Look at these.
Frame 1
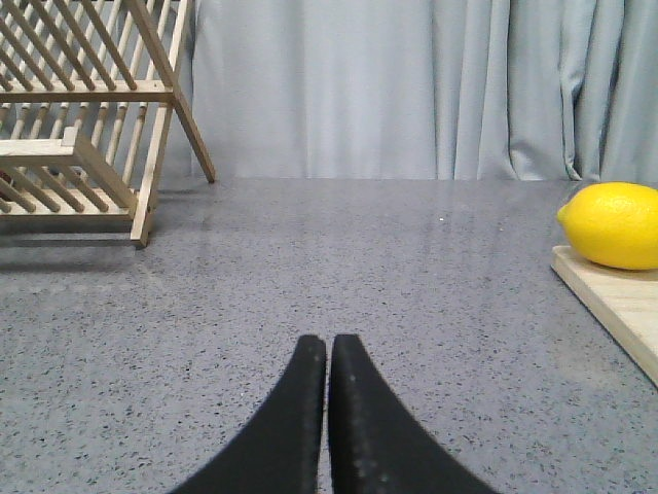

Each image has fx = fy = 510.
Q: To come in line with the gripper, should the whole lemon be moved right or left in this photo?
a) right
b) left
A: b)
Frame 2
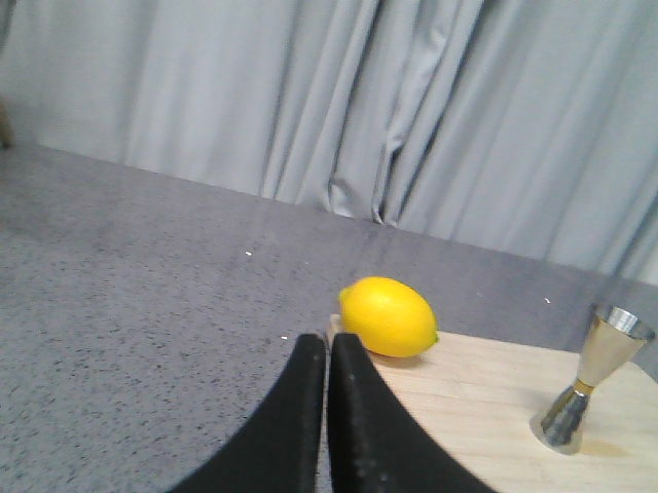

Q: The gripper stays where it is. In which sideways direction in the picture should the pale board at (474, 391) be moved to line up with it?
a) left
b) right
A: a)
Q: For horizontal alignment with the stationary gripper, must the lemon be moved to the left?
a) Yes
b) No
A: a)
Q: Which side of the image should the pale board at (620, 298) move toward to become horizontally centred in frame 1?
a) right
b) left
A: b)
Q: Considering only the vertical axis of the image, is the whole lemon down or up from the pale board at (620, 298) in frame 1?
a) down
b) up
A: b)
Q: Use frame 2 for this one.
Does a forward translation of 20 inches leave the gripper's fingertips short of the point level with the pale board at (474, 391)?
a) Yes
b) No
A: b)
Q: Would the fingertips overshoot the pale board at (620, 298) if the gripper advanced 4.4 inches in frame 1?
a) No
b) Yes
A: a)
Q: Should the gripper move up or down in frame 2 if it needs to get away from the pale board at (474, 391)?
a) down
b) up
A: b)
